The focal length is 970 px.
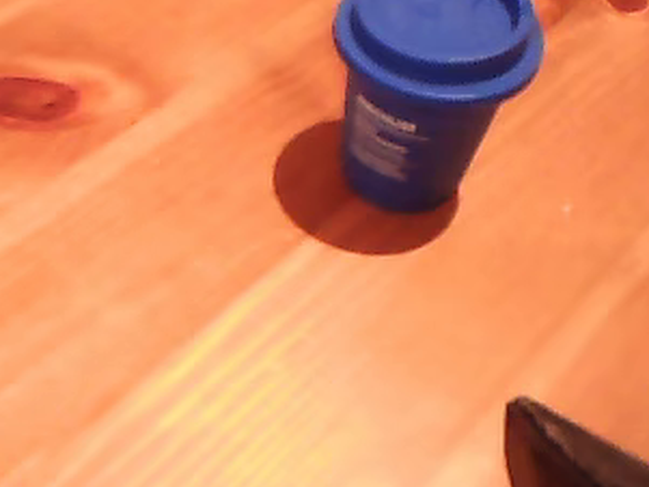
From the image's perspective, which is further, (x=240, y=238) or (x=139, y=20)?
(x=139, y=20)

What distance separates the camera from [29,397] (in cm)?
15.9

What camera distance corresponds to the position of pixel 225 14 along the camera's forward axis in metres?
0.23

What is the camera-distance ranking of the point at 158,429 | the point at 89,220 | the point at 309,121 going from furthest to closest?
the point at 309,121 > the point at 89,220 > the point at 158,429

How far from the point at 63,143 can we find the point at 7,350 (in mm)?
51

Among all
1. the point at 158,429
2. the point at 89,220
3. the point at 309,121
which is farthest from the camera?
the point at 309,121

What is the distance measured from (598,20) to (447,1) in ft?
0.27

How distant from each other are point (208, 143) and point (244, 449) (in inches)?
2.74

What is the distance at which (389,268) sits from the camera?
0.614 ft

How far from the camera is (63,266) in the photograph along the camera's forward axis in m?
0.18

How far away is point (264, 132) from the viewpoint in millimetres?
205

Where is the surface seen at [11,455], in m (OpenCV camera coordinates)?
(-0.050, 0.034, 0.152)

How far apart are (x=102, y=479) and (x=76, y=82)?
93 millimetres

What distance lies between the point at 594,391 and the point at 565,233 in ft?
0.12

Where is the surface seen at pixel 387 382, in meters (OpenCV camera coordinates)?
(0.011, 0.024, 0.171)

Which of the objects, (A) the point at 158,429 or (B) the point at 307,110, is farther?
(B) the point at 307,110

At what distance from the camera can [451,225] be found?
0.642 ft

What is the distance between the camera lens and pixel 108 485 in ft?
0.50

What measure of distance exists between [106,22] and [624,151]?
117 mm

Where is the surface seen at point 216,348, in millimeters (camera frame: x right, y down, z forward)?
(-19, 18, 170)

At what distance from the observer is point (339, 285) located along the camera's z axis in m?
0.18

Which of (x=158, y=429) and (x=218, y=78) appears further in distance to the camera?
(x=218, y=78)

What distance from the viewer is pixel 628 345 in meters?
0.18
